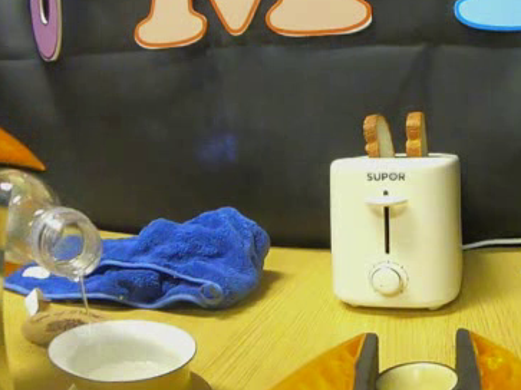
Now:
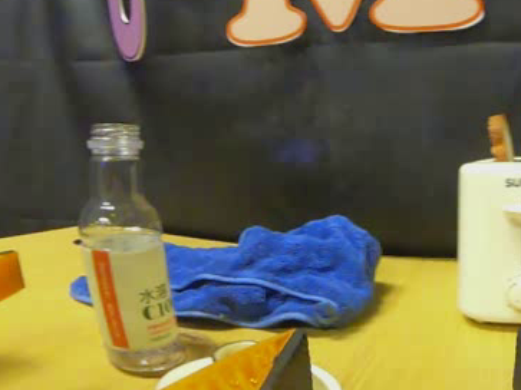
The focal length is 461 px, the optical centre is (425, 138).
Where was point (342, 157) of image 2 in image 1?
[238, 153]
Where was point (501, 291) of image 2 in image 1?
[366, 277]
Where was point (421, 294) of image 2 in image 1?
[307, 281]
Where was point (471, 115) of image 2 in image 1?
[355, 114]
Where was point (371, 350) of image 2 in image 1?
[249, 329]
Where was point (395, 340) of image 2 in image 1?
[274, 320]
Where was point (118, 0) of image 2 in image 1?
[38, 1]
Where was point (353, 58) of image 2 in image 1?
[249, 59]
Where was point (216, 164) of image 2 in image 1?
[124, 160]
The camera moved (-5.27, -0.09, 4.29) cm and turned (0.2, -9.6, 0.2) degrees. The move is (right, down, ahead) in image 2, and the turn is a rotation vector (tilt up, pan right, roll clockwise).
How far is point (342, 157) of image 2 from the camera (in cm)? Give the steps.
In image 1: (238, 153)
Lens distortion: too large to triangulate
Depth ≈ 68.6 cm
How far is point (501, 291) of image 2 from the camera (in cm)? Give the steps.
In image 1: (366, 277)
Lens distortion: too large to triangulate
Depth ≈ 39.9 cm
